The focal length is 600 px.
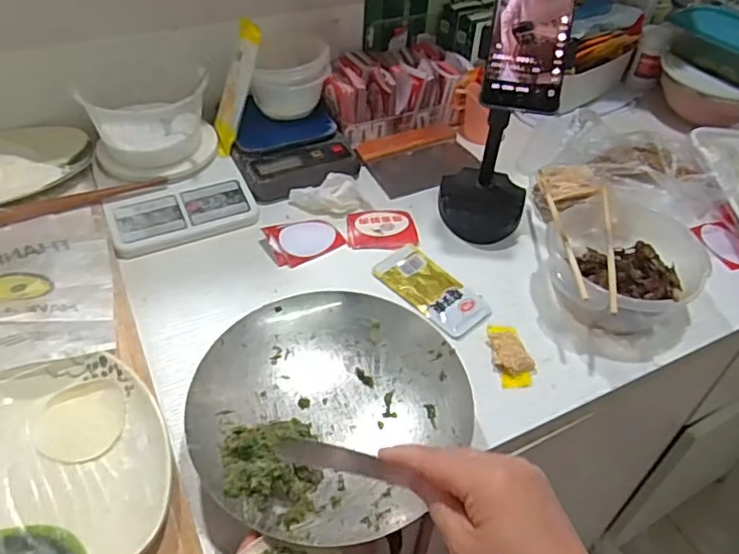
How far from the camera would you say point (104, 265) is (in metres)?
0.60

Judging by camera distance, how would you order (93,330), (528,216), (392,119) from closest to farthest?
1. (93,330)
2. (528,216)
3. (392,119)

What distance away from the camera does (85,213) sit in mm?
660

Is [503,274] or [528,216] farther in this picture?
[528,216]

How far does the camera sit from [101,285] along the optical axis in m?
0.58

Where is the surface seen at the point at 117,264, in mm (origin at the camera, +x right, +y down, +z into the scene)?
(-262, -14, 630)

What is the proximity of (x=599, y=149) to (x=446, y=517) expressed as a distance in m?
0.52

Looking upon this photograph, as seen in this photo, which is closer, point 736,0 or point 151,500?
point 151,500

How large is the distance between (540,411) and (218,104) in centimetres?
52.4

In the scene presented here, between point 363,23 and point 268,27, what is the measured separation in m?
0.16

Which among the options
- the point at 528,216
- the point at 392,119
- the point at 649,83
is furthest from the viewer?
the point at 649,83

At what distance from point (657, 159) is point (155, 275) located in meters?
0.62

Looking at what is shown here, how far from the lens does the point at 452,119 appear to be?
844 mm

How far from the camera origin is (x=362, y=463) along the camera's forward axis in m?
0.41

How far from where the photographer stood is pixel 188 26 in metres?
0.70

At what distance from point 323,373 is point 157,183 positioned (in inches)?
12.58

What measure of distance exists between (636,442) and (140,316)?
2.297 feet

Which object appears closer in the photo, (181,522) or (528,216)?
(181,522)

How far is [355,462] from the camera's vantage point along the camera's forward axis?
41.0cm

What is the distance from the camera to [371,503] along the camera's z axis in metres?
0.45

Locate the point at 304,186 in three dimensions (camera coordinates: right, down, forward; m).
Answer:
(-0.077, -0.109, 0.717)

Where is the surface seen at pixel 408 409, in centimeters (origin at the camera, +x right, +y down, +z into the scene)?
(3.3, 11.1, 51.7)

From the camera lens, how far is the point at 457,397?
505 mm
